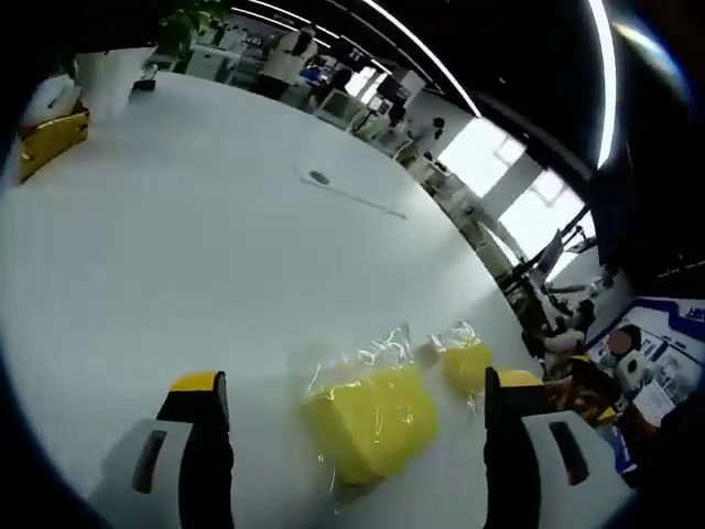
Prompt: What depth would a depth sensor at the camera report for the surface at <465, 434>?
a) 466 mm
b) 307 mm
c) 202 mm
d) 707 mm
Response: c

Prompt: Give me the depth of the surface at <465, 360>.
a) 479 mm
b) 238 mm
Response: b

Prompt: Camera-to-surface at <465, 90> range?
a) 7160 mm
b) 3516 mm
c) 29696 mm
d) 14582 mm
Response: b

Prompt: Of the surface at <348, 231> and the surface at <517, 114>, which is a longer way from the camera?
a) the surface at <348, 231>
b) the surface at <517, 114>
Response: b

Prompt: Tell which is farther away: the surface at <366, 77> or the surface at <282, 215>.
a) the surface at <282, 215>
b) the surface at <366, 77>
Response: b

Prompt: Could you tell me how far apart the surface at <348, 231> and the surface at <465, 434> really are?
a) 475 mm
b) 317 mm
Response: b

